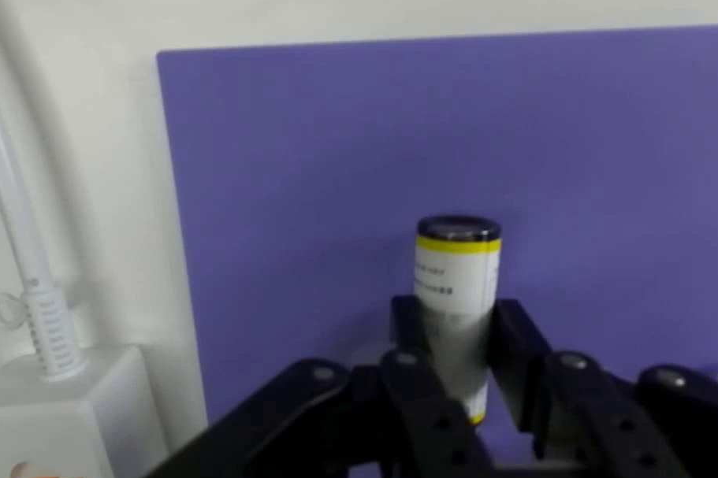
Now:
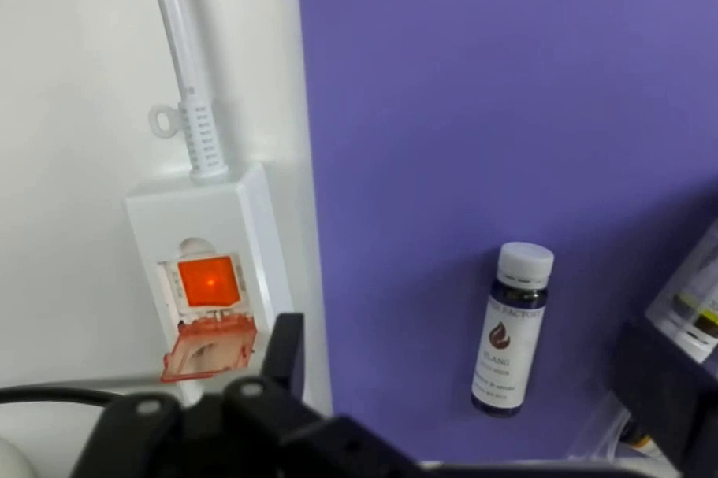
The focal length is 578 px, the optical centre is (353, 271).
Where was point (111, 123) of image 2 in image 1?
out of view
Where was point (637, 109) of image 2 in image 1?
[580, 302]
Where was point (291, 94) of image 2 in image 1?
[170, 273]
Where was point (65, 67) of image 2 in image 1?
out of view
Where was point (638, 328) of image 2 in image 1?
on the gripper
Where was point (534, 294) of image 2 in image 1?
out of view
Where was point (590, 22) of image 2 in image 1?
[520, 207]
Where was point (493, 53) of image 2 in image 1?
[406, 237]
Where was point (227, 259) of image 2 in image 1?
out of view
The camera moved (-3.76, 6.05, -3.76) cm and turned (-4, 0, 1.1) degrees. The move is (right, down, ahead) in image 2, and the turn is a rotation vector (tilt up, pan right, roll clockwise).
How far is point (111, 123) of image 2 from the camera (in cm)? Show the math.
In image 1: out of view, so can't triangulate
Estimated depth: about 24.2 cm
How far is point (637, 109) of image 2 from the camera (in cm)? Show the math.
In image 1: (580, 302)
Lens distortion: small
With the camera's turn undone = (580, 302) rotated by (4, 0, -1.1) degrees = (580, 257)
Shift in y = 257 - 109 = 148 px
Pixels from centre = 257 - 271 = -14 px
Depth = (focal length * move down - pixels from centre * move ahead) / shift = (578 * 6.05 - (-14) * (-3.76)) / 148 = (3496.9 - 52.64) / 148 = 3444.26 / 148 = 23.3 cm
